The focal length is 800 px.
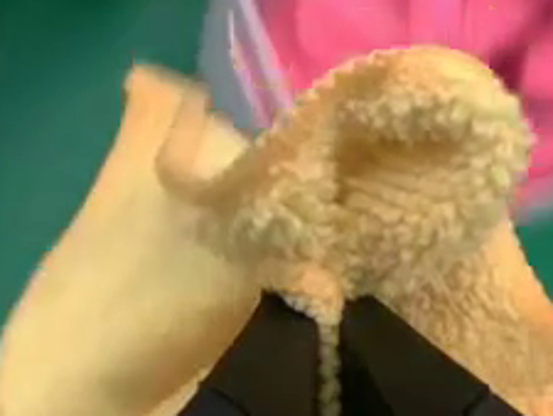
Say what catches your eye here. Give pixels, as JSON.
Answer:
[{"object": "yellow towel", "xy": [163, 276]}]

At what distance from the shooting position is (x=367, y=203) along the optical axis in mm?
101

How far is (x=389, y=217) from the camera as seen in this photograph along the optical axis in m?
0.099

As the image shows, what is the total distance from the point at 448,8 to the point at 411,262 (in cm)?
22.1

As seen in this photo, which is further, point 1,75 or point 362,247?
point 1,75

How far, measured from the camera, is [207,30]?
1.033 ft

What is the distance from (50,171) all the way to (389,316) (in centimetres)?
23.4

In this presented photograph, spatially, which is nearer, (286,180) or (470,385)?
(470,385)

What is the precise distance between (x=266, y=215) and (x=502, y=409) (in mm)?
38

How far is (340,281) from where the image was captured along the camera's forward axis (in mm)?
100

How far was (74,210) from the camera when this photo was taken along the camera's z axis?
30.2 cm

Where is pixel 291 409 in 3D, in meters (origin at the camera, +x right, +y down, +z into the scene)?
(0.001, 0.017, 0.070)

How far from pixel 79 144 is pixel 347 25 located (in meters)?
0.114

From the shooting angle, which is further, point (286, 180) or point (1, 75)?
point (1, 75)

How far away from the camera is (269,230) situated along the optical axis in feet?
0.321

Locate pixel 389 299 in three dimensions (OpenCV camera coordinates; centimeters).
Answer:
(1.4, 1.2, 10.3)

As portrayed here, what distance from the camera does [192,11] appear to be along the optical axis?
13.73 inches

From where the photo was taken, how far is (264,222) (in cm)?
9.7
